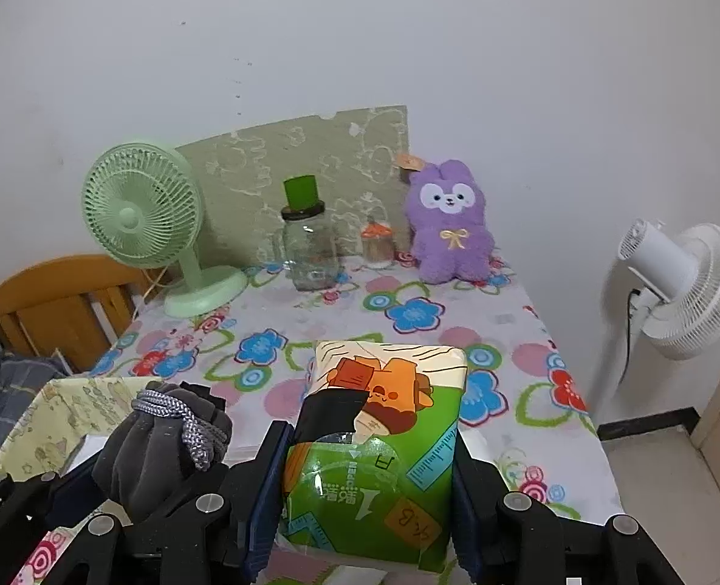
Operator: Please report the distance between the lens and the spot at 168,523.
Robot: 62 mm
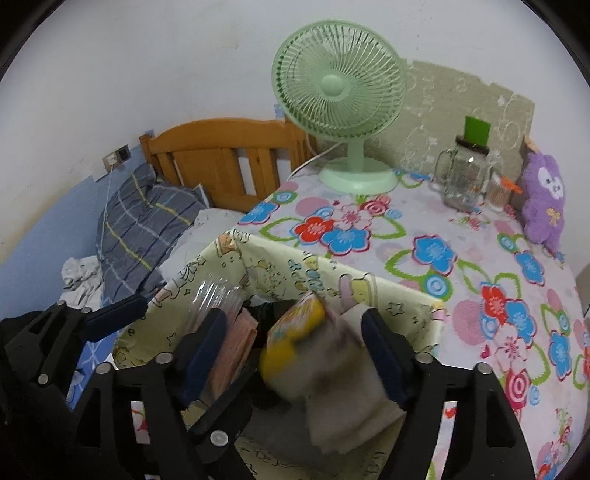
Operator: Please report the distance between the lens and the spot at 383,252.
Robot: 303 mm
